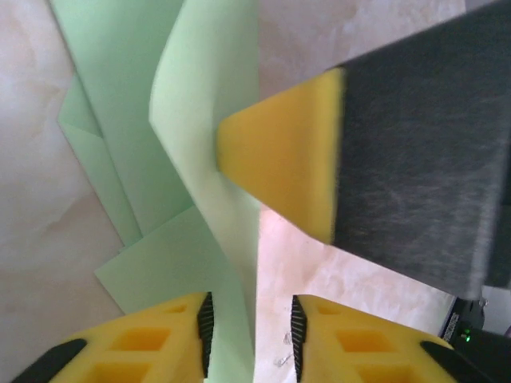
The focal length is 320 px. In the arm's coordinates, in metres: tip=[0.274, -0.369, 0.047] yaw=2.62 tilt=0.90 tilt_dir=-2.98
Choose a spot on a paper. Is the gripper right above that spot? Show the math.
Paper: at (178, 261)
Going straight down, the gripper lands at: (194, 290)
Error right in the picture ≈ -0.007 m
Error up in the picture ≈ 0.012 m
Picture right, in the arm's axes = (cos(yaw), sin(yaw)) = (cos(2.62), sin(2.62)) = (-0.867, 0.498)
Picture up, in the arm's axes = (-sin(yaw), cos(yaw)) = (-0.498, -0.867)
Move = error right × picture right + error up × picture up = -0.007 × (-0.867, 0.498) + 0.012 × (-0.498, -0.867) = (0.000, -0.014) m
Target = tip + move = (0.274, -0.369) + (0.000, -0.014) = (0.274, -0.383) m
Distance to move = √(0.000² + (-0.014)²) = 0.014 m
Lined up (within 0.02 m)? 0.014 < 0.02, so yes
